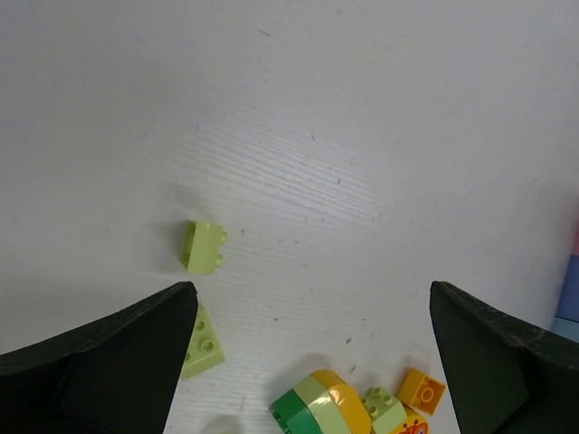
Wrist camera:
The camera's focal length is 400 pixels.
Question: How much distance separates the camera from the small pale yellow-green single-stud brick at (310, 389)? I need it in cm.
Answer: 31.2 centimeters

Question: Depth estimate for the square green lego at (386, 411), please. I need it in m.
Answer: 0.329 meters

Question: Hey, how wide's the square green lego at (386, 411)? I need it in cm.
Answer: 2.7 centimeters

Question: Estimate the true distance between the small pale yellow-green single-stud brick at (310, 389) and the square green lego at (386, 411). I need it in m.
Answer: 0.070 meters

